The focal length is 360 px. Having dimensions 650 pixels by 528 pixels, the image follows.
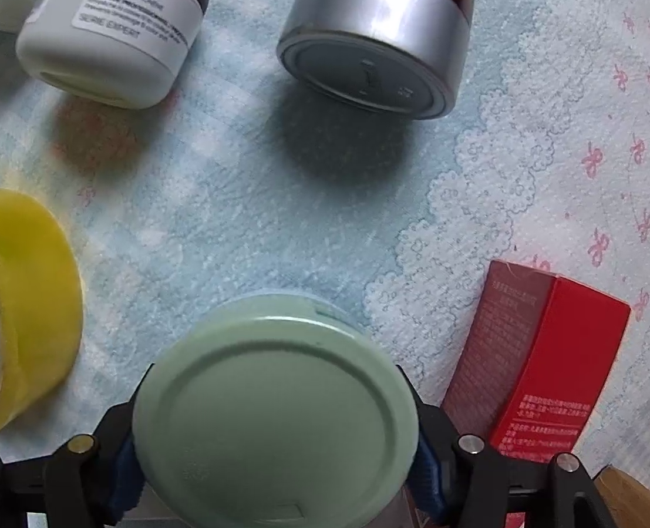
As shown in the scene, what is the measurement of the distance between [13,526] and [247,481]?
61 millimetres

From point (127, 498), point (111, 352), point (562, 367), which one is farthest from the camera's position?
point (111, 352)

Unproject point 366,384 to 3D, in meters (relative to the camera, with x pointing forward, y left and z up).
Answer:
(0.077, -0.010, -0.027)

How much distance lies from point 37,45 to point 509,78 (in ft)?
0.52

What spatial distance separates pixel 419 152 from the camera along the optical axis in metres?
0.12

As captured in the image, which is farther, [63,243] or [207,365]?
[63,243]

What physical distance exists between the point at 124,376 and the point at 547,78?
0.681 feet

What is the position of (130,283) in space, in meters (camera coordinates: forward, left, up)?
(0.111, 0.066, -0.007)

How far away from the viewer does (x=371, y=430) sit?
7.7 cm

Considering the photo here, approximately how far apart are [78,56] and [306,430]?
0.11 metres

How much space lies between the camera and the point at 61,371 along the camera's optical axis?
0.344ft

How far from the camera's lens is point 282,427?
2.93 inches

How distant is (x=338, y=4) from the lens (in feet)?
0.23

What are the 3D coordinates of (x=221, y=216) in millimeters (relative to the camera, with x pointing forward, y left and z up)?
(112, 33, 16)

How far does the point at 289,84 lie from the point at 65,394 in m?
0.15

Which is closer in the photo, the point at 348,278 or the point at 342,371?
the point at 342,371

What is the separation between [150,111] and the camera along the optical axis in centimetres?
10.7

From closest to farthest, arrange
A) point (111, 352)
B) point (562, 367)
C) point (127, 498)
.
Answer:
point (127, 498), point (562, 367), point (111, 352)

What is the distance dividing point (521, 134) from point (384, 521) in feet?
0.56

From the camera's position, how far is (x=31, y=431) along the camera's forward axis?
110mm

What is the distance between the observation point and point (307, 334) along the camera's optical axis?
0.07m

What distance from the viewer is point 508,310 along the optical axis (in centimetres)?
10.4

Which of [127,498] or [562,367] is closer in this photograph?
[127,498]
